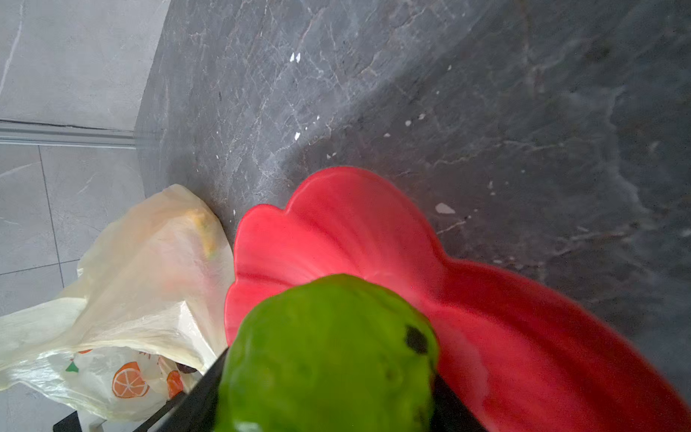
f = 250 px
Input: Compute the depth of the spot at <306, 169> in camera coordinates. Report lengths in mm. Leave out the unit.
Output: 195
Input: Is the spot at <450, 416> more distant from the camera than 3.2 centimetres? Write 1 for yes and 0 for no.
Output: 1
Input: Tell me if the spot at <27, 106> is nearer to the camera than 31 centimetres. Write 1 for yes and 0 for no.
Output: 0
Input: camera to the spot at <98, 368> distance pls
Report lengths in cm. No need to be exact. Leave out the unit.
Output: 29
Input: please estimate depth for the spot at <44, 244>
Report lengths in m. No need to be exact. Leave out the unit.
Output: 0.52
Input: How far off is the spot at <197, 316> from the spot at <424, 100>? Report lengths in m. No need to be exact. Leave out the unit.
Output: 0.24
